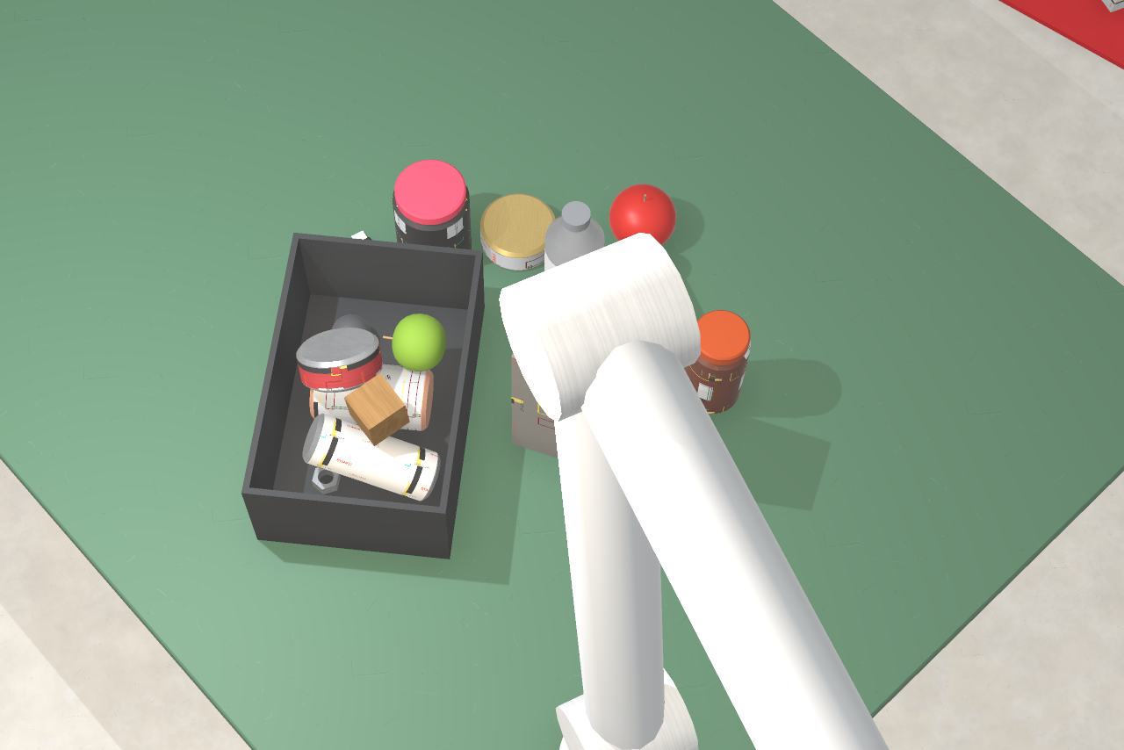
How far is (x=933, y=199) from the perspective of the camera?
203.7cm

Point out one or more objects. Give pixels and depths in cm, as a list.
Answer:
- jar (720, 359): 179.3 cm

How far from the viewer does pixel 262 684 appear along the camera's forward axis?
5.756ft

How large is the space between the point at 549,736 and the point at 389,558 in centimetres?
24.9

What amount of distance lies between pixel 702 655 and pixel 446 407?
0.38 m

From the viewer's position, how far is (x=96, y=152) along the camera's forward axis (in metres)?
2.04

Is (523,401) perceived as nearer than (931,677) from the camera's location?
Yes

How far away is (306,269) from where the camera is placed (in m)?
1.91

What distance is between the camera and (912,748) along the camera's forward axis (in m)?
2.41

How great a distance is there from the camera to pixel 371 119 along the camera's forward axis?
6.796 feet

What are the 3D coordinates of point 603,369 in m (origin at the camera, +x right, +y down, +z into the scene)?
(0.026, -0.004, 1.091)

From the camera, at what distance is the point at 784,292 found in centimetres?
197.6

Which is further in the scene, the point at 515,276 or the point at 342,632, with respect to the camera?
the point at 515,276

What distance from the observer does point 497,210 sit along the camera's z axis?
197.6cm

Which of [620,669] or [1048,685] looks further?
[1048,685]

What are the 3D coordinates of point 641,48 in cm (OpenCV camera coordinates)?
(9.6, -39.3, 212.8)

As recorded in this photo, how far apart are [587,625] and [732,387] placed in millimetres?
516

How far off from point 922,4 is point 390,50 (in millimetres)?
1228
